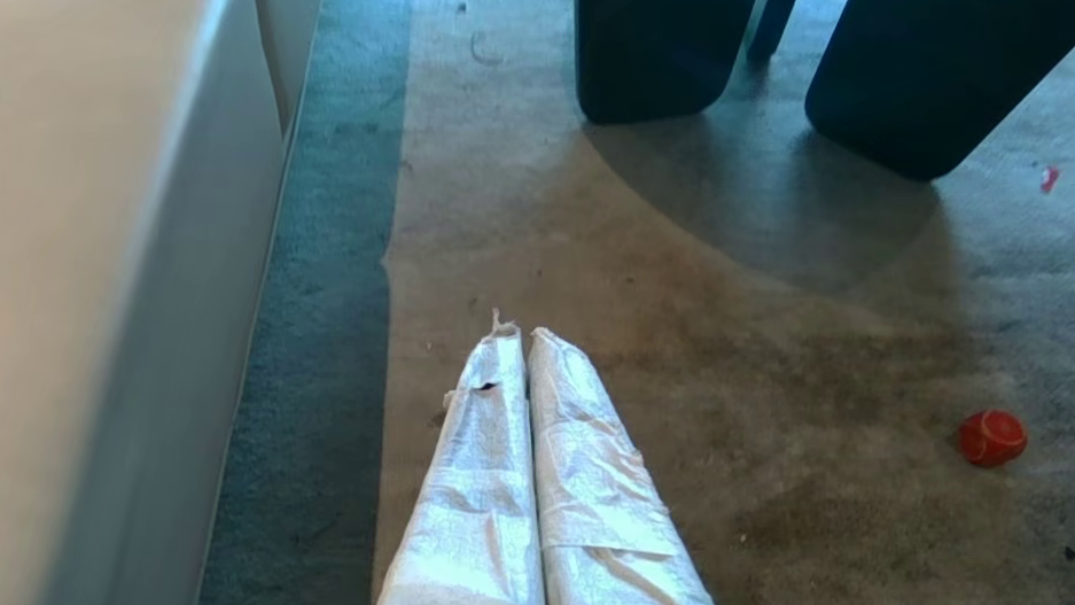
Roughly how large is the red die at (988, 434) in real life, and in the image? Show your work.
Physical span ≈ 6.3 cm
Endpoints: (978, 413), (1003, 463)
Apparent span = √((1003 - 978)² + (463 - 413)²) = 56 px
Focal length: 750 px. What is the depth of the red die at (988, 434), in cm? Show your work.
Depth = focal length × physical span / apparent span = 750 × 6.3 / 56 = 84.4 cm
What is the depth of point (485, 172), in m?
1.152
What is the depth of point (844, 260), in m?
1.050
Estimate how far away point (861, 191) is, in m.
1.134
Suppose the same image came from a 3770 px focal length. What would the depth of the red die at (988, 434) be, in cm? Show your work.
Depth = focal length × physical span / apparent span = 3770 × 6.3 / 56 = 424.1 cm
